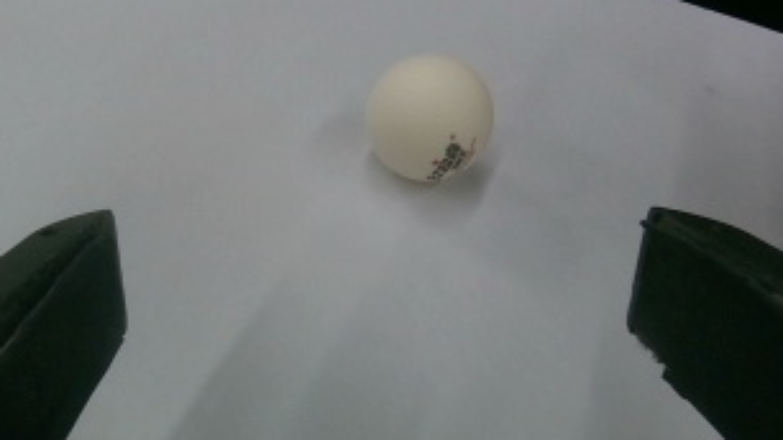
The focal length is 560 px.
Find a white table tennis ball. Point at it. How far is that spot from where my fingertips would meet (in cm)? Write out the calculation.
Where the fingertips would meet: at (370, 228), depth ≈ 11.2 cm
White table tennis ball: at (431, 103), depth ≈ 15.8 cm
Ahead = object depth - fingertip depth = 15.8 - 11.2 = 4.6 cm
Right of the fingertips ≈ 2.2 cm
Down from the fingertips ≈ -3.3 cm
Total distance = √(ahead² + right² + down²) = √(4.6² + 2.2² + (-3.3)²) = 6.1 cm
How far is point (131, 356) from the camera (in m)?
0.13
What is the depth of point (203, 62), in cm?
22.0
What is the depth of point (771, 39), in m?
0.29
